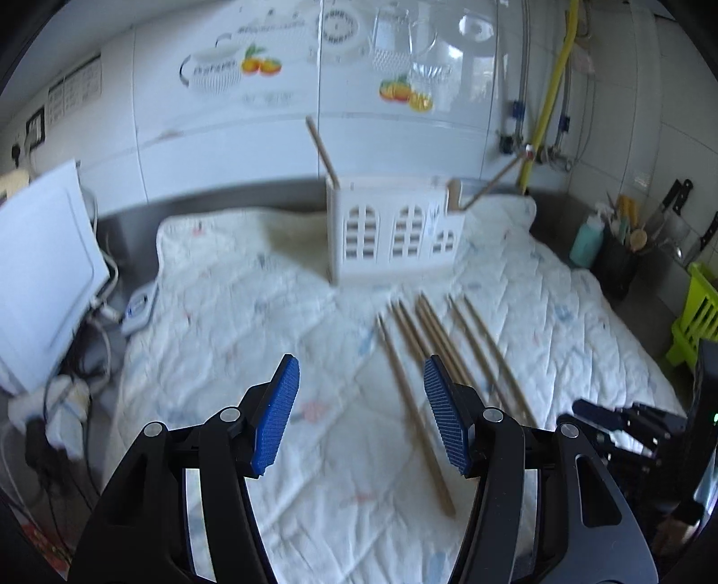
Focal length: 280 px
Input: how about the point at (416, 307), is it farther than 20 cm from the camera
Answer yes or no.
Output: Yes.
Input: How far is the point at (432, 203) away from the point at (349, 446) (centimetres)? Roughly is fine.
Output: 29 cm.
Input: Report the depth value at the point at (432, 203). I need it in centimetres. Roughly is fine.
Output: 33 cm.
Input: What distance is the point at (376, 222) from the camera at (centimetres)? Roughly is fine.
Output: 33 cm.
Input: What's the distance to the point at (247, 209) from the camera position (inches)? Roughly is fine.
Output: 17 in.
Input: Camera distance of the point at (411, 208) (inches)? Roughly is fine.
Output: 13 in.
